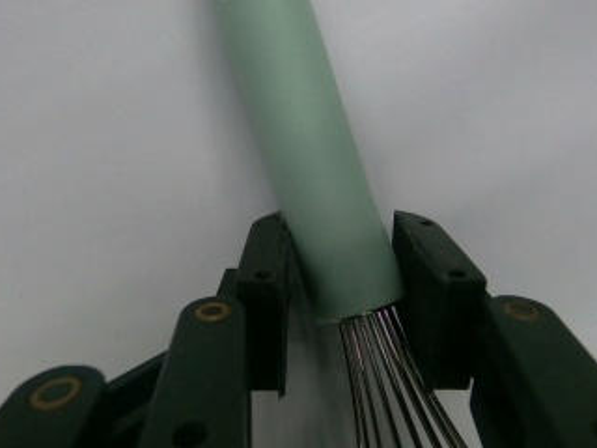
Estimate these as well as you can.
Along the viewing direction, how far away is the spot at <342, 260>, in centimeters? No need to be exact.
about 8 cm
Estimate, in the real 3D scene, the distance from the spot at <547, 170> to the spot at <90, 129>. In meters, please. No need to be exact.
about 0.13 m
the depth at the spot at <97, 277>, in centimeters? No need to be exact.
about 11 cm
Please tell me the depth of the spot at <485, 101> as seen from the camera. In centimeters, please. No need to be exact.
about 12 cm
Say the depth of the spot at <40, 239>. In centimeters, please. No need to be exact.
about 11 cm
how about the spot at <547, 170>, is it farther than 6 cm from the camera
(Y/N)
Y
